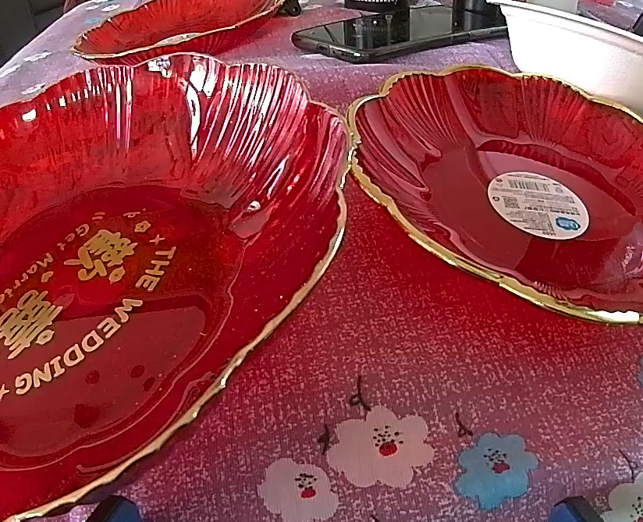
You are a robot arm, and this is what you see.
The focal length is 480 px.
Relative to the camera, the spot at pixel (x=619, y=336) sits at a depth of 13.3 cm.
From where the picture was taken, the spot at pixel (x=21, y=9) is about 114.6 cm away.
When the spot at pixel (x=509, y=254) and the spot at pixel (x=465, y=81) are compared by distance to the camera, the closer is the spot at pixel (x=509, y=254).
Looking through the camera, the spot at pixel (x=380, y=460) is about 11.0 cm away.
In camera coordinates, the spot at pixel (x=515, y=250) has a depth of 15.8 cm.
The estimated depth of the spot at pixel (x=641, y=29) from the camera is 35.6 cm.
